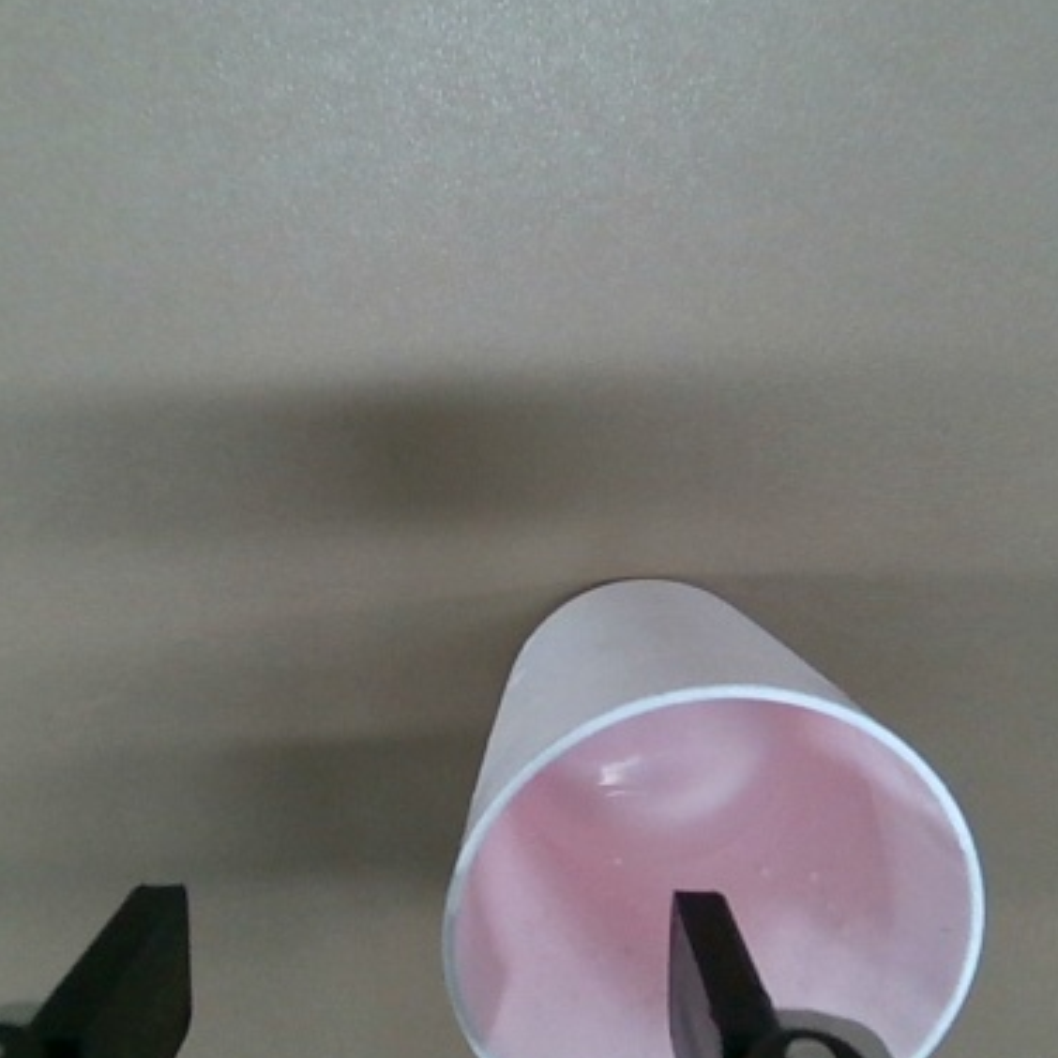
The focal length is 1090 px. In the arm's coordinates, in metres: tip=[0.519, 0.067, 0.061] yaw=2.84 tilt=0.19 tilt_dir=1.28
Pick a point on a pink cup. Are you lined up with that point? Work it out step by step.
Pink cup: at (828, 865)
Going straight down, the gripper lands at: (448, 728)
Gap right in the image ≈ 0.068 m
Gap up in the image ≈ -0.007 m
Image right, in the arm's axes = (cos(yaw), sin(yaw)) = (cos(2.84), sin(2.84)) = (-0.955, 0.297)
Image up, in the arm's axes = (-sin(yaw), cos(yaw)) = (-0.297, -0.955)
Move = gap right × image right + gap up × image up = 0.068 × (-0.955, 0.297) + (-0.007) × (-0.297, -0.955) = (-0.063, 0.027) m
Goal = tip + move = (0.519, 0.067) + (-0.063, 0.027) = (0.456, 0.094) m
Length of the move = √((-0.063)² + 0.027²) = 0.069 m
Lined up (within 0.02 m)? 0.069 ≥ 0.02, so no
